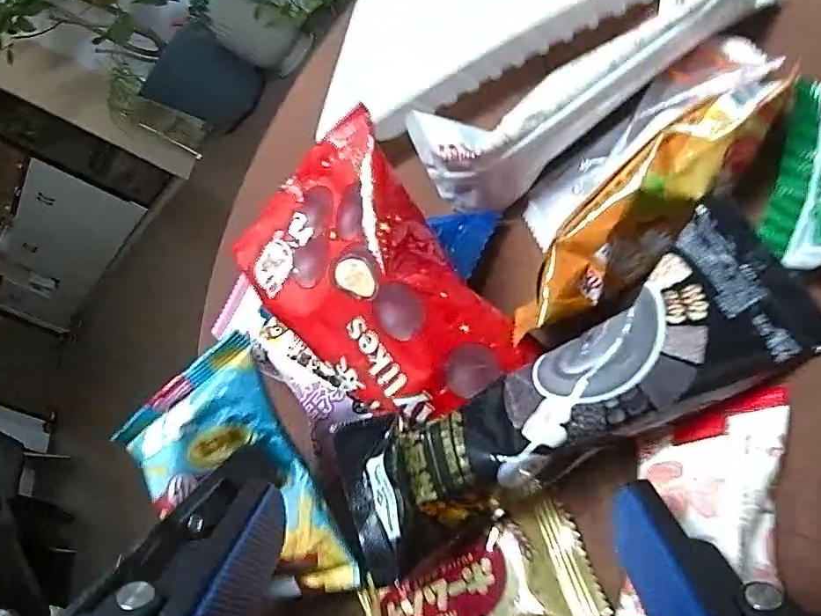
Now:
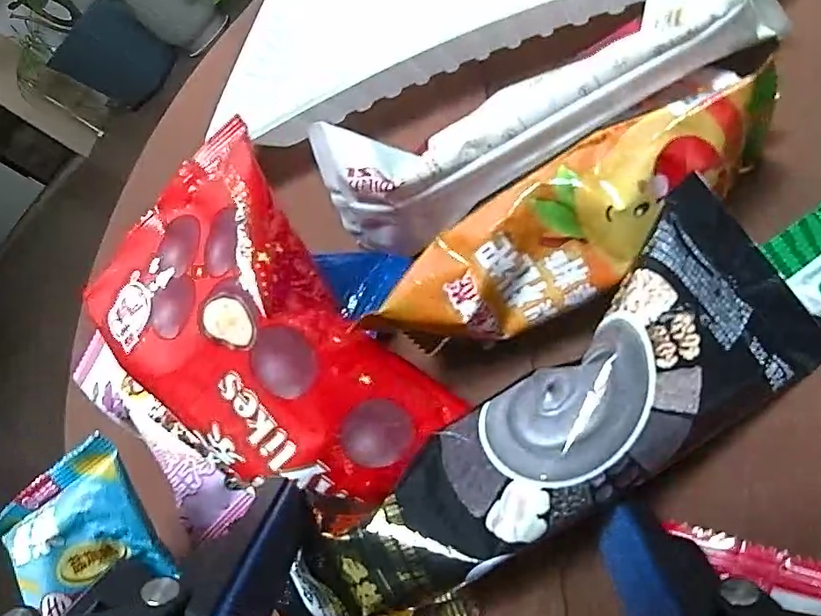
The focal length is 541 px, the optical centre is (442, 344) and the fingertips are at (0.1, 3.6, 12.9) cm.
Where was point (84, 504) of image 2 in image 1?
[219, 391]
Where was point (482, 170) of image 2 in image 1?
[542, 136]
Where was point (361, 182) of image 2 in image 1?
[450, 155]
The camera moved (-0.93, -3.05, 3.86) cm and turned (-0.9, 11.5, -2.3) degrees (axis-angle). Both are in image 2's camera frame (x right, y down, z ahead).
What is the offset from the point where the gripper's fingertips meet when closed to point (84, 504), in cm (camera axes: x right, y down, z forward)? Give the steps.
Same point in image 1: (219, 391)
Lens distortion: too large to triangulate
Depth by eye ≈ 14.5 cm
Right of the camera ≈ -11.9 cm
Down from the camera ≈ 5.3 cm
Offset = (right, down, depth) − fingertips = (-11.9, 5.3, 14.5) − (0.1, 3.6, 12.9) = (-12.0, 1.7, 1.6) cm
If I closed now, would that point be between the fingertips? no
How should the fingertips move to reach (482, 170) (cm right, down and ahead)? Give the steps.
Same point in image 1: (542, 136)
Lens distortion: too large to triangulate
Depth by eye ≈ 15.8 cm
Right of the camera ≈ 1.2 cm
Down from the camera ≈ -5.3 cm
Offset = (right, down, depth) − fingertips = (1.2, -5.3, 15.8) − (0.1, 3.6, 12.9) = (1.1, -8.9, 2.9) cm
If I closed now, would that point be between the fingertips? no
